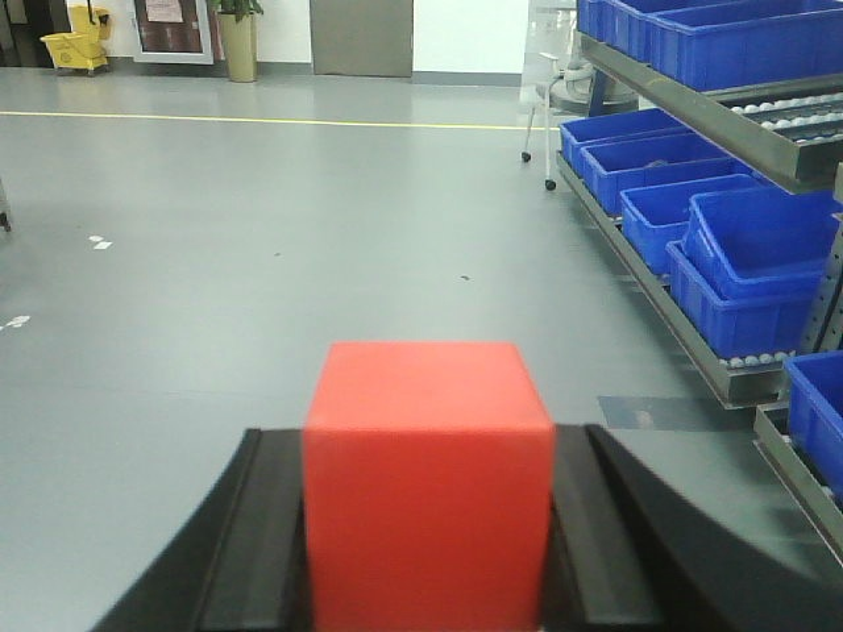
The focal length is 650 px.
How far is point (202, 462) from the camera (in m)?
1.506
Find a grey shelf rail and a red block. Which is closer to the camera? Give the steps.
Grey shelf rail: at (747, 387), depth ≈ 149.2 cm
Red block: at (428, 435), depth ≈ 8.4 cm
Comparison: 8.4 < 149.2
Answer: red block
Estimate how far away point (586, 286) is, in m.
2.224
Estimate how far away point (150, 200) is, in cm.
288.3
